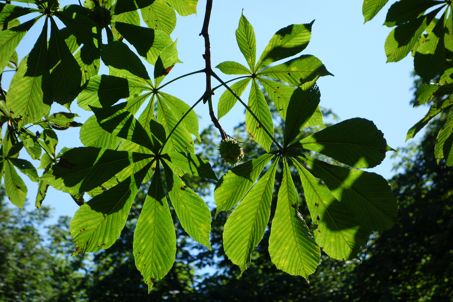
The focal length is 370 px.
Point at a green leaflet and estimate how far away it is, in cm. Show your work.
Location: (155, 234)
Edge pixels: (148, 292), (157, 165)
Apparent size = √((157 − 148)² + (292 − 165)²) = 127 px
Real size ≈ 17.0 cm
Depth = focal length × real size / apparent size = 370 × 17.0 / 127 = 49.5 cm
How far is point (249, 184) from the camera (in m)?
0.502
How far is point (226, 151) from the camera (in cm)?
59.2
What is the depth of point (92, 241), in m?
0.478
